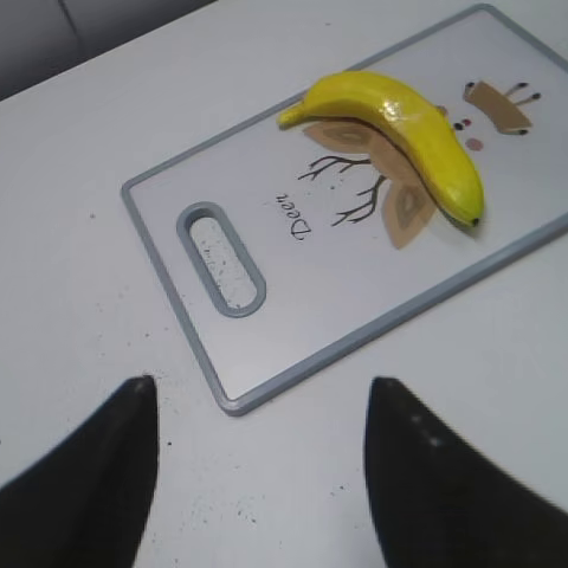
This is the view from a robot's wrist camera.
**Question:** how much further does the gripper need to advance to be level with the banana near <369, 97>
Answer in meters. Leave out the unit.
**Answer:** 0.353

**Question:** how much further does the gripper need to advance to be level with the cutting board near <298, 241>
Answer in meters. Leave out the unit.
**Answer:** 0.304

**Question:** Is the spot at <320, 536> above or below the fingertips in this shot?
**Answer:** below

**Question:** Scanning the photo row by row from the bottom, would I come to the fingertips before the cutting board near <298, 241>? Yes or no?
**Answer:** yes

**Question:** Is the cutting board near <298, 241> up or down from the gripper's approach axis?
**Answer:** down

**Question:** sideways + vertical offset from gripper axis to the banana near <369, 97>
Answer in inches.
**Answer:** right by 3.3 and up by 1.5

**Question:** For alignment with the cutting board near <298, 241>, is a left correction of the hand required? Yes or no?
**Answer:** no

